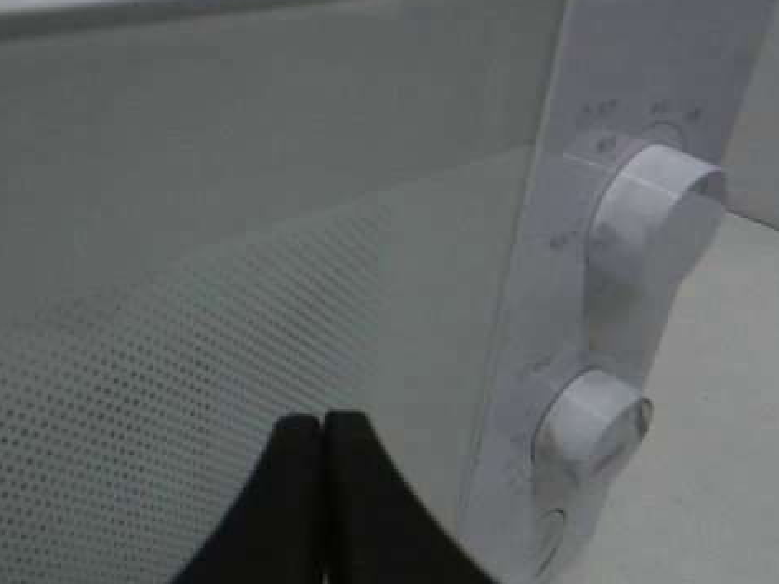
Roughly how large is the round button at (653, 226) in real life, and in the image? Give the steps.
True span ≈ 3.7 cm
Edge pixels: (628, 283), (686, 153)
Span in pixels = √((686 - 628)² + (283 - 153)²) = 142 px
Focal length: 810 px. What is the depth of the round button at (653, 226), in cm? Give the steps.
Depth = focal length · true span / span in pixels = 810 · 3.7 / 142 = 21.1 cm
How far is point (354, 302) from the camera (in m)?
0.159
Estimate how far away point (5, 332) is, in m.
0.110
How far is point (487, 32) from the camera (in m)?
0.154
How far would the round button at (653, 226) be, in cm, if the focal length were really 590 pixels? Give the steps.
Depth = focal length · true span / span in pixels = 590 · 3.7 / 142 = 15.4 cm
